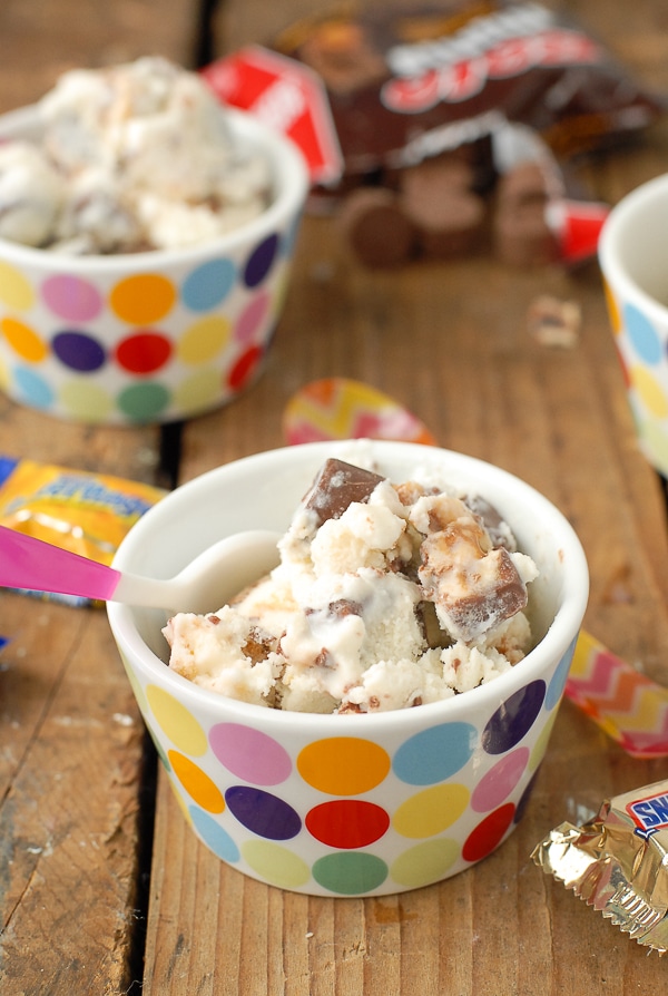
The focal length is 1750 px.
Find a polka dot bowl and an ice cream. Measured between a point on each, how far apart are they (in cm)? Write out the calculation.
Polka dot bowl: at (349, 761), depth ≈ 31.6 cm
Ice cream: at (370, 603), depth ≈ 33.2 cm
Gap across the image ≈ 2.8 cm
Depth gap = 33.2 - 31.6 = 1.6 cm
Distance = √(gap across the image² + depth gap²) = √(2.8² + 1.6²) = 3.2 cm
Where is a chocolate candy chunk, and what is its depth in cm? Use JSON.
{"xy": [377, 227], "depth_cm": 56.1}
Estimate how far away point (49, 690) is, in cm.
40.1
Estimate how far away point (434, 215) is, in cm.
56.7
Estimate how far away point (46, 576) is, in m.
0.335
